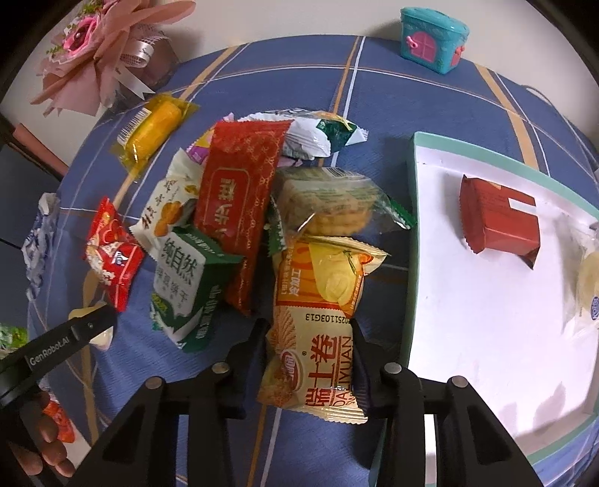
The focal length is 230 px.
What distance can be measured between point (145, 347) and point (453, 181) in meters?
0.27

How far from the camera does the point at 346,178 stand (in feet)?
0.37

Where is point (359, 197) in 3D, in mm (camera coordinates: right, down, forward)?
(27, -32, 106)

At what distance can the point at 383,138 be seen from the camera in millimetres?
156

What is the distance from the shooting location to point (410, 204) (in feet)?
0.46

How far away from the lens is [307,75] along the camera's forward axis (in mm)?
194

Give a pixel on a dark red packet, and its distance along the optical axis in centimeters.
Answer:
[498,221], 10.1 centimeters

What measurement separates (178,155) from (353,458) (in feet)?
0.86

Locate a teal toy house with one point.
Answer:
[434,38]

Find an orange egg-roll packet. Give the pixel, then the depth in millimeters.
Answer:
[318,322], 92 millimeters

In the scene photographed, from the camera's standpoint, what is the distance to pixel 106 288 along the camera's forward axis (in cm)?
13.7

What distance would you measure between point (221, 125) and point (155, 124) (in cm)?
13.8

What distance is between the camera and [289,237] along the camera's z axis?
0.10 metres

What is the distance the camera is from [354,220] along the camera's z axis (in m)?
0.11

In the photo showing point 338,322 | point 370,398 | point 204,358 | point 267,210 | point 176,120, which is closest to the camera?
point 370,398

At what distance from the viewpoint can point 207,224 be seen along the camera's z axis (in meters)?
0.13

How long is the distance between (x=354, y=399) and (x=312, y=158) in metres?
0.13

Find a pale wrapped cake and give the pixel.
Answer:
(588, 285)

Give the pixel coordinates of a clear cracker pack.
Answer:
(330, 206)

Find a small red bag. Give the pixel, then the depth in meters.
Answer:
(111, 251), 0.135 meters

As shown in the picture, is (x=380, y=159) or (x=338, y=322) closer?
(x=338, y=322)

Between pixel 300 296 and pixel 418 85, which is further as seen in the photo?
pixel 418 85

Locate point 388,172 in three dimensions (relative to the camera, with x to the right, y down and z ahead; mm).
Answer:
(61, -65, 148)
